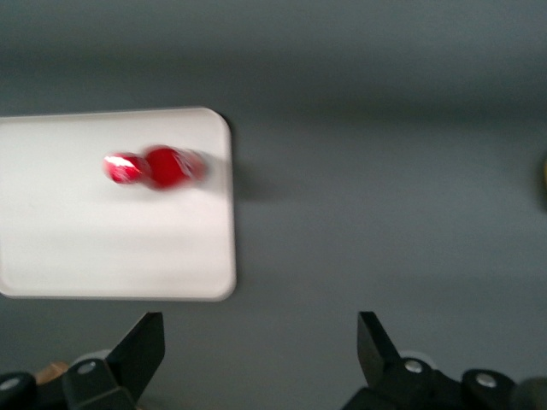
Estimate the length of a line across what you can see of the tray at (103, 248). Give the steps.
Actual size ≈ 27.3 cm
Edges: (118, 112), (118, 299)
Size in pixels = 299 - 112 = 187 px
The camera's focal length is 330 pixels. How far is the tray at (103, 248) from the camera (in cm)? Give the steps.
Distance from the camera = focal length × actual size / size in pixels = 330 × 27.3 / 187 = 48.2 cm
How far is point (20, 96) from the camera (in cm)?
47.0
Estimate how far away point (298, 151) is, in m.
0.449
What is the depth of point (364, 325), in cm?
12.2
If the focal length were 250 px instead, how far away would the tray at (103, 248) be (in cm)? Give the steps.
Distance from the camera = focal length × actual size / size in pixels = 250 × 27.3 / 187 = 36.5 cm
